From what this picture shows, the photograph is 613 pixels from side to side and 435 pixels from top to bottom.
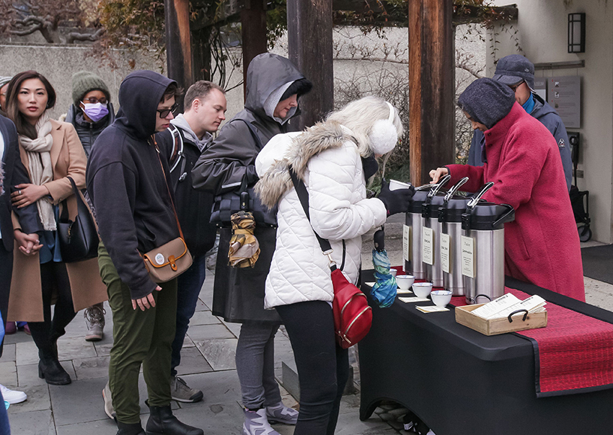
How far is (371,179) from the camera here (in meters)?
2.73

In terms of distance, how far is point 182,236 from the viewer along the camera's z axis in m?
2.95

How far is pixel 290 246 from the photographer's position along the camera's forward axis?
236 centimetres

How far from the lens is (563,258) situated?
2766 millimetres

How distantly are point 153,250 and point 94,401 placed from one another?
125 cm

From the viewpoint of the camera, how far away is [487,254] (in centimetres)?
246

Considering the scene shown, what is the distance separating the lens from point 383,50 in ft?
38.0

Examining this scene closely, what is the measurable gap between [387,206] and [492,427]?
86cm

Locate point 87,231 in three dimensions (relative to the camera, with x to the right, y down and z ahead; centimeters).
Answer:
(-125, 8, 372)

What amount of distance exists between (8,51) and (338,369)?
353 inches

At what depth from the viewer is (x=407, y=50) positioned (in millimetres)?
11625

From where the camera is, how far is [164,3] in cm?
693

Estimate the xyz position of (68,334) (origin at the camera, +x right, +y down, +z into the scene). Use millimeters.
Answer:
(-1711, 839, 4676)

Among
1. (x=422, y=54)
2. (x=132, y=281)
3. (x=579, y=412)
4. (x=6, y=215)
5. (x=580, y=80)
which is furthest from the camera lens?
(x=580, y=80)

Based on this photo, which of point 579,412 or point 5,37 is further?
point 5,37

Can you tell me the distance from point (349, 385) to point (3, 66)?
8.37 metres

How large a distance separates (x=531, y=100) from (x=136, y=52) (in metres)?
7.58

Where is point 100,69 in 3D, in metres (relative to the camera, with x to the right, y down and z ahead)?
(-3.12, -2.24, 9.88)

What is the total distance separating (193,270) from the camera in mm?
3480

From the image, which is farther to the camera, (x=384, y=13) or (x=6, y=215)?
(x=384, y=13)

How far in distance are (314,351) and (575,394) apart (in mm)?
904

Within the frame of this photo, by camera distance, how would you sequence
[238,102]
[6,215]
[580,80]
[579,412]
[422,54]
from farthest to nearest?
1. [238,102]
2. [580,80]
3. [422,54]
4. [6,215]
5. [579,412]

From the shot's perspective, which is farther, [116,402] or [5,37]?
[5,37]
